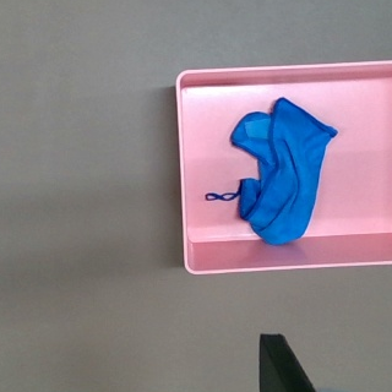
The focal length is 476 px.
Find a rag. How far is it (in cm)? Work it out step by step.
Location: (283, 176)
Edge pixels: (251, 226), (299, 107)
Apparent size = sqrt((299 - 251)^2 + (226 - 107)^2) = 128 px
True size: about 17.0 cm
Distance from the camera = focal length * true size / apparent size = 476 * 17.0 / 128 = 63.2 cm
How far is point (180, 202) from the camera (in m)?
0.65
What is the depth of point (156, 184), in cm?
65.2
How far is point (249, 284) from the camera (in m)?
0.67
